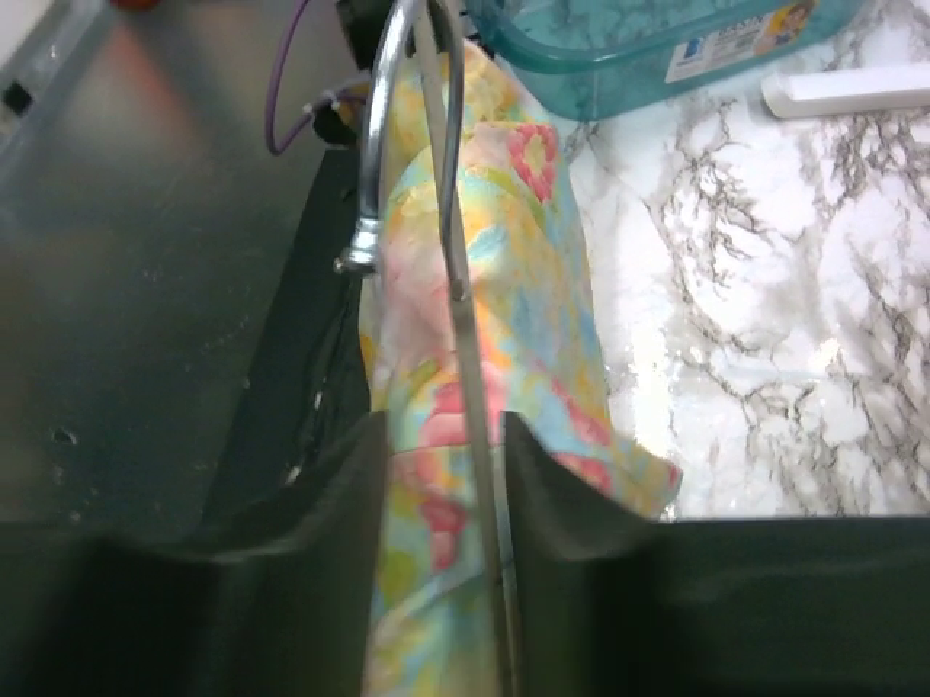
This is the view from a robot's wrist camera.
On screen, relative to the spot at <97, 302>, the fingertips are lower.
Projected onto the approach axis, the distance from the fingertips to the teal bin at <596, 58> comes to 36.8 centimetres.
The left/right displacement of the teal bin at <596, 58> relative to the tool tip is 10.6 centimetres to the right.
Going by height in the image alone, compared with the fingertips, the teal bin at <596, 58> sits higher.
